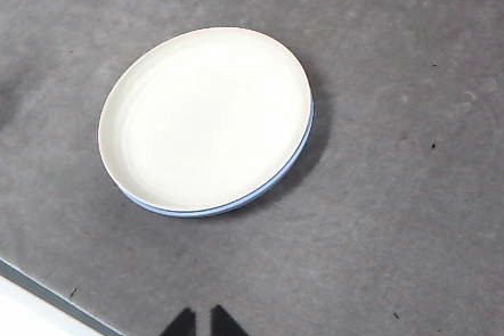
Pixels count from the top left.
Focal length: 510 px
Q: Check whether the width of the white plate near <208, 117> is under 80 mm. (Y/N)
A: N.
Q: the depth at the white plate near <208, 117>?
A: Roughly 50.0 cm.
